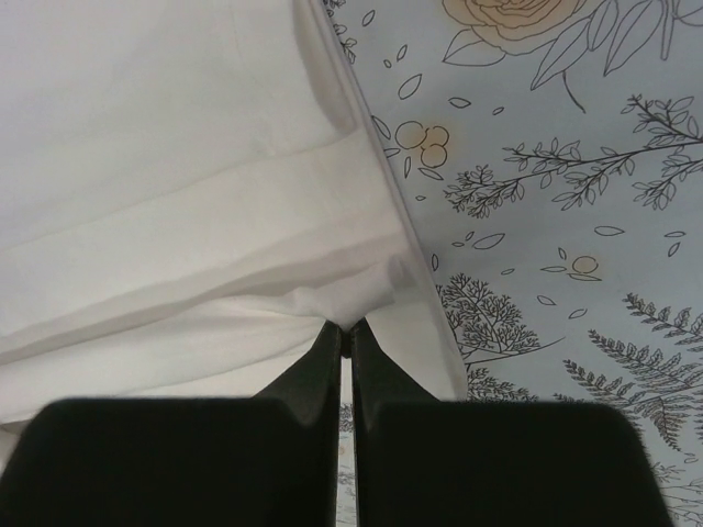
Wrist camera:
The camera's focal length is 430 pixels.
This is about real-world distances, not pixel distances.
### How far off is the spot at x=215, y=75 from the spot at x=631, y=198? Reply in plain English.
As the crow flies, the spot at x=631, y=198 to the spot at x=215, y=75 is 132 mm.

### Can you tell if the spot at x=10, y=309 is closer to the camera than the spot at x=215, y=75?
No.

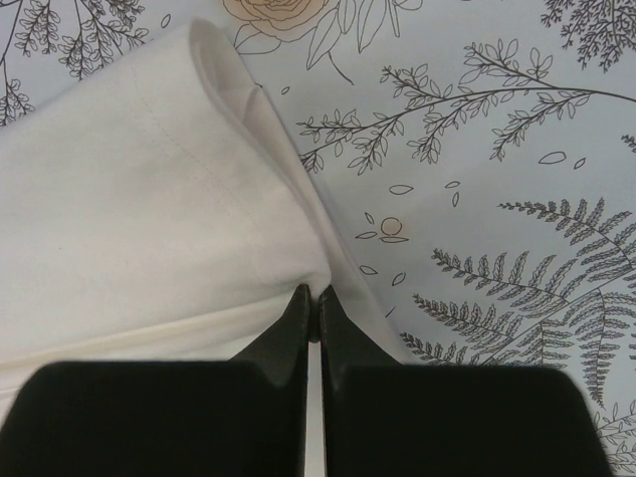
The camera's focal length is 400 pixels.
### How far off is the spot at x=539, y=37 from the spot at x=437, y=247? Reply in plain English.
As the crow flies, the spot at x=437, y=247 to the spot at x=539, y=37 is 74 mm.

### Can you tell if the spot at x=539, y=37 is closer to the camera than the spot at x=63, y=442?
No.

